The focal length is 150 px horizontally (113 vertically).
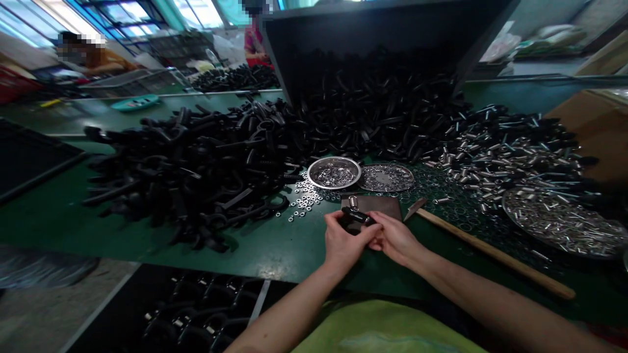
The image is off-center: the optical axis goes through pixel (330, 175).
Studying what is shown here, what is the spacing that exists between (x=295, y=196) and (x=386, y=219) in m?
0.280

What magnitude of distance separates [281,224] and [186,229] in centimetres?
23.8

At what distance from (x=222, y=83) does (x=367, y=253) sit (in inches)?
73.89

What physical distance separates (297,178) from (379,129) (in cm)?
35.5

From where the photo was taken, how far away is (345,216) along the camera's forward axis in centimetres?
30.5

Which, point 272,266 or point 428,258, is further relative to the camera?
point 272,266

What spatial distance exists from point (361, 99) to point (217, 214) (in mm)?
704

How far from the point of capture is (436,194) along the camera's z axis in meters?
0.430

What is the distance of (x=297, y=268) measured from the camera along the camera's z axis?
330mm

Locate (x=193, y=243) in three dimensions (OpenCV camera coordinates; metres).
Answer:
(-0.341, 0.224, 0.382)

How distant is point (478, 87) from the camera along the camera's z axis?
94.7cm

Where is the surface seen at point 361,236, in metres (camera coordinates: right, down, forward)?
(0.052, 0.136, 0.257)

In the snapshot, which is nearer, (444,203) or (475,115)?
(444,203)

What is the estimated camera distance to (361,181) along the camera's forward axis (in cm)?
48.2

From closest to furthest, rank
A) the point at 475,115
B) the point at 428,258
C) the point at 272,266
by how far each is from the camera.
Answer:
the point at 428,258 < the point at 272,266 < the point at 475,115

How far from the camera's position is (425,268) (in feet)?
0.741

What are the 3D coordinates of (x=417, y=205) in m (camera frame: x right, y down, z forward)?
(0.223, 0.102, 0.391)

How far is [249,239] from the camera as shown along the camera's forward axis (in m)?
0.390

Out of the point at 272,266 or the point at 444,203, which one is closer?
the point at 272,266

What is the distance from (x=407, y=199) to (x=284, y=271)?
1.223ft

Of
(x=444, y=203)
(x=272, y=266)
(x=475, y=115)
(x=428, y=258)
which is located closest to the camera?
(x=428, y=258)

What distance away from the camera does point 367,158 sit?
55.3 centimetres

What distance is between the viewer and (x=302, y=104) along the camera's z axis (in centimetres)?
61.3
